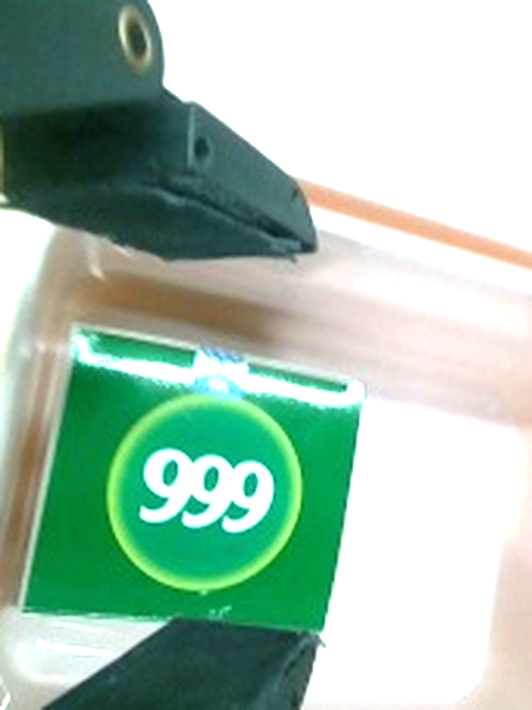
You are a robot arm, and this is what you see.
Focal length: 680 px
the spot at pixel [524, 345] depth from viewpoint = 22.9 centimetres
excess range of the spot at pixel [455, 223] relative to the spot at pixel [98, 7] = 12.0 centimetres
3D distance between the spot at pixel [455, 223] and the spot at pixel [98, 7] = 13.7 centimetres
